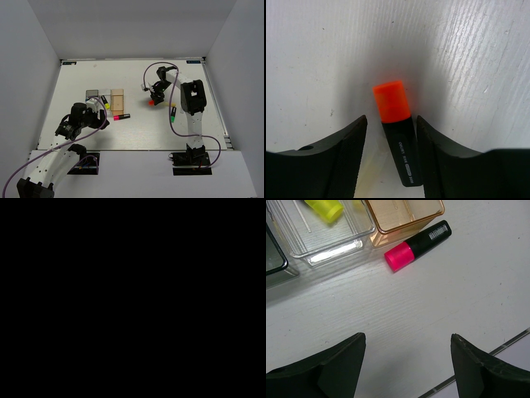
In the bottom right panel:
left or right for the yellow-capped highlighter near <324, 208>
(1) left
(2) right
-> 1
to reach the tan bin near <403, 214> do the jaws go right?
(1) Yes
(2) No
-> 2
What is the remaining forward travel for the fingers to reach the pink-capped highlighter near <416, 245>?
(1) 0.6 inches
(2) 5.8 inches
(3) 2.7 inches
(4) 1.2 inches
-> 2
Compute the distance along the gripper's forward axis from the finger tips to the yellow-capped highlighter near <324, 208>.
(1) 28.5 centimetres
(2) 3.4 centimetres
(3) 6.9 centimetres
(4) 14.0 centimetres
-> 4
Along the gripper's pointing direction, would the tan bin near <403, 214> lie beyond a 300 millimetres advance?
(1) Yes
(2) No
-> 2
